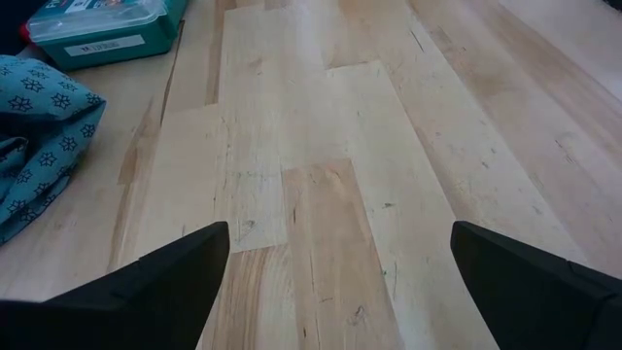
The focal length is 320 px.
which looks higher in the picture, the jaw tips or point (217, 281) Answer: the jaw tips
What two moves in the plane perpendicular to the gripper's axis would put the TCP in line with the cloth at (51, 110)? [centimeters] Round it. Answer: left by 17 cm; up by 3 cm
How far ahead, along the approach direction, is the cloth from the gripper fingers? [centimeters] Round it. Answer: around 10 cm
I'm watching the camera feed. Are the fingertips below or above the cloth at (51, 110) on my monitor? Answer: below
